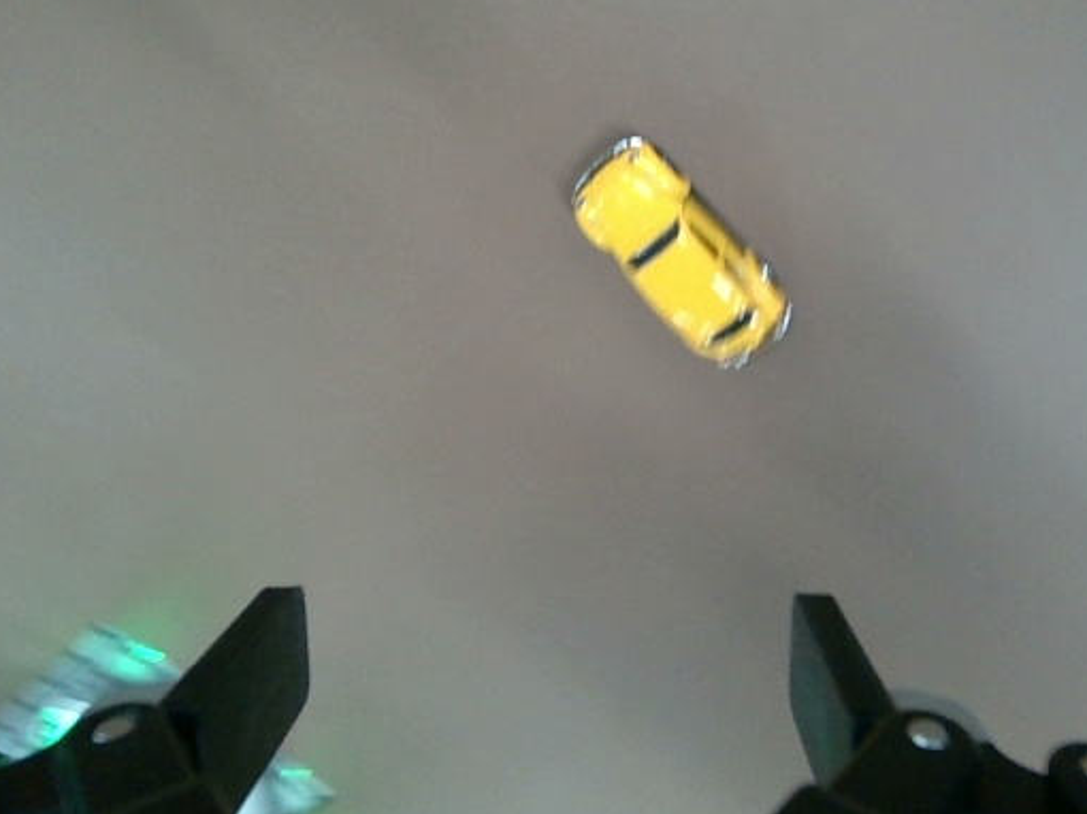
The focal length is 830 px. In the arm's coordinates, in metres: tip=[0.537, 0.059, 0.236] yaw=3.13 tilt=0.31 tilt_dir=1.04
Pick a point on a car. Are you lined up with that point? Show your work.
Car: pixel (706, 284)
Spot straight below the gripper: (653, 277)
Offset right in the image ≈ 0.022 m
Offset up in the image ≈ -0.002 m
Image right, in the arm's axes = (cos(yaw), sin(yaw)) = (cos(3.13), sin(3.13)) = (-1.000, 0.012)
Image up, in the arm's axes = (-sin(yaw), cos(yaw)) = (-0.012, -1.000)
Move = offset right × image right + offset up × image up = 0.022 × (-1.000, 0.012) + (-0.002) × (-0.012, -1.000) = (-0.022, 0.002) m
Target = tip + move = (0.537, 0.059) + (-0.022, 0.002) = (0.515, 0.061) m
Distance to move = √((-0.022)² + 0.002²) = 0.022 m
Lined up (within 0.02 m)? 0.022 ≥ 0.02, so no
